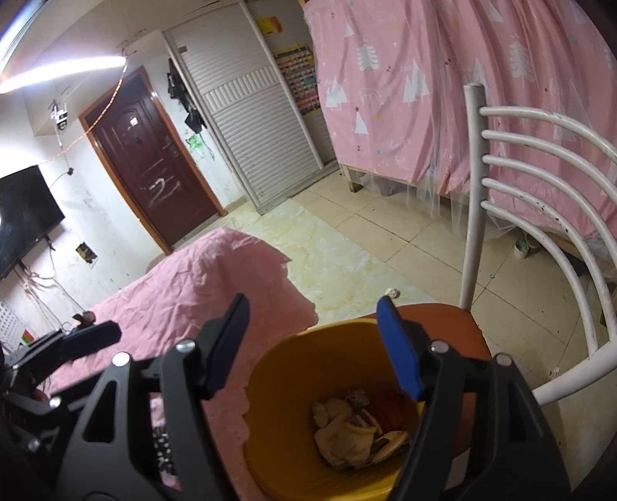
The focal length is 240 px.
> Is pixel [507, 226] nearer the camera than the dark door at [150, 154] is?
Yep.
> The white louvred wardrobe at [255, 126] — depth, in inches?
Approx. 71 inches.
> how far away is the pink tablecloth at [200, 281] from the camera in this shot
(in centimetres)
Approx. 26 centimetres.
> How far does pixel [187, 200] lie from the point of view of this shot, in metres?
Approx. 2.35 metres.
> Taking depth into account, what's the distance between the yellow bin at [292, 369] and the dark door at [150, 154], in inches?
Approx. 103 inches.
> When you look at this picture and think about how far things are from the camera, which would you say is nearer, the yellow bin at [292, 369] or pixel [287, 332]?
The yellow bin at [292, 369].
